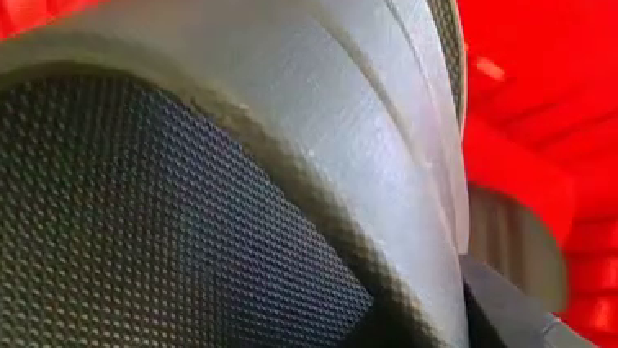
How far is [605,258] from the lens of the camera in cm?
37.7

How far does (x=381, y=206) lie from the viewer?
0.067 meters

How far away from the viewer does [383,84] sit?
83 millimetres

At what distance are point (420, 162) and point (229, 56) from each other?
3.6 centimetres

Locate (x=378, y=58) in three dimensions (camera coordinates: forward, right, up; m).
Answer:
(0.086, 0.012, 0.019)

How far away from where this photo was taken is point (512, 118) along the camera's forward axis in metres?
0.372

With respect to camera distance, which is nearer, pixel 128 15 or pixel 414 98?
pixel 128 15

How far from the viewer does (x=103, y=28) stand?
0.061 meters

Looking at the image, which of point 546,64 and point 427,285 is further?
point 546,64

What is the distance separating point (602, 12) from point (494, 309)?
238 millimetres

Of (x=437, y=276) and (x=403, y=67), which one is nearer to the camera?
(x=437, y=276)

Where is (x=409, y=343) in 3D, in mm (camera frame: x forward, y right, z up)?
(65, 13, -21)

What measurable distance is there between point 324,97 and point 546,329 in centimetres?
4.3

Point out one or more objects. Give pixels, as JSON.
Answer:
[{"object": "dark slide", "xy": [159, 188]}]

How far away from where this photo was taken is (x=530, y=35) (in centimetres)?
29.1

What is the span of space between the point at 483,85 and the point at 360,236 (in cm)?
31.8

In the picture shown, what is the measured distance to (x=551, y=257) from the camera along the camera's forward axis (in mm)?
387

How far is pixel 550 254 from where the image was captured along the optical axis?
1.268 ft
